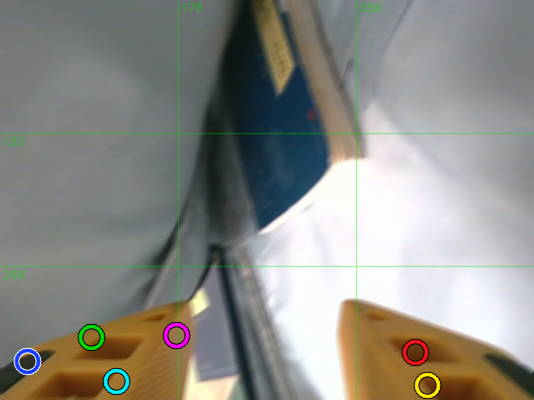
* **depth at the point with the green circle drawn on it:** 2.8 inches
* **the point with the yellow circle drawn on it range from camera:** 2.3 inches
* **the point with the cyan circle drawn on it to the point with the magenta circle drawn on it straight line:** 0.9 inches
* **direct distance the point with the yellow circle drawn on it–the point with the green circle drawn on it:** 2.7 inches
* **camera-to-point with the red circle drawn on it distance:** 2.9 inches
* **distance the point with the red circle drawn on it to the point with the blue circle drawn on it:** 3.1 inches
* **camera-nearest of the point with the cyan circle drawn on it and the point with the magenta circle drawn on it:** The point with the cyan circle drawn on it
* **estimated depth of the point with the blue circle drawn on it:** 2.4 inches
